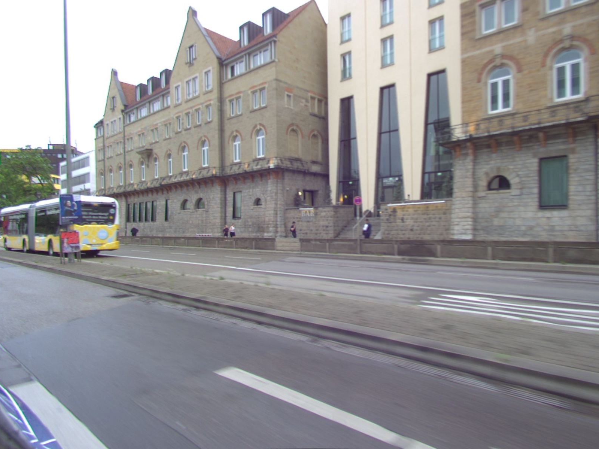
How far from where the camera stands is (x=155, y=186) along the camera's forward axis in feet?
141

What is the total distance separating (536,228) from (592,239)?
2.16 meters

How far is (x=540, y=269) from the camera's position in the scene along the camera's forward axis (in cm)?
1305

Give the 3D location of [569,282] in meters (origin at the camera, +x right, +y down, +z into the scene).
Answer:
(7.34, 1.53, 9.87)

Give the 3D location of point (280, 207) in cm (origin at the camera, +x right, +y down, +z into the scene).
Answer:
(-142, -128, 2910)

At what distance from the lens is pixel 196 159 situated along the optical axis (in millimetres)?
36141

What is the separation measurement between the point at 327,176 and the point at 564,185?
1898 centimetres

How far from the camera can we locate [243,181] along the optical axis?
31.9 m

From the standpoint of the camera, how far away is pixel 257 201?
3100cm

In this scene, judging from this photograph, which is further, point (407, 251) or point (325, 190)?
point (325, 190)

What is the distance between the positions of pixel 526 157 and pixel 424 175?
30.0 ft

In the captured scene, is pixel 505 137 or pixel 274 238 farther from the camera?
pixel 274 238

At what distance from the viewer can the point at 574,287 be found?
905 cm

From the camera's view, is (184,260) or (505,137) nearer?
(505,137)

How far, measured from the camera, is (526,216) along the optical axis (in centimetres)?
1723

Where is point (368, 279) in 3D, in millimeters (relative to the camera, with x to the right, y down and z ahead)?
(2105, 1611, 11228)

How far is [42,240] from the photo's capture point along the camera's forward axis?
23.5 meters

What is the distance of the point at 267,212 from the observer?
2929 centimetres

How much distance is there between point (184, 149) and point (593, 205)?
1333 inches

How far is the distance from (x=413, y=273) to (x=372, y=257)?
551 cm

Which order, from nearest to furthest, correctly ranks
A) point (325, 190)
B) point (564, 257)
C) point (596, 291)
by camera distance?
point (596, 291), point (564, 257), point (325, 190)

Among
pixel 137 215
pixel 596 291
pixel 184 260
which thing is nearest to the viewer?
pixel 596 291

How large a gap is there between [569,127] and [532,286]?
10.4 m
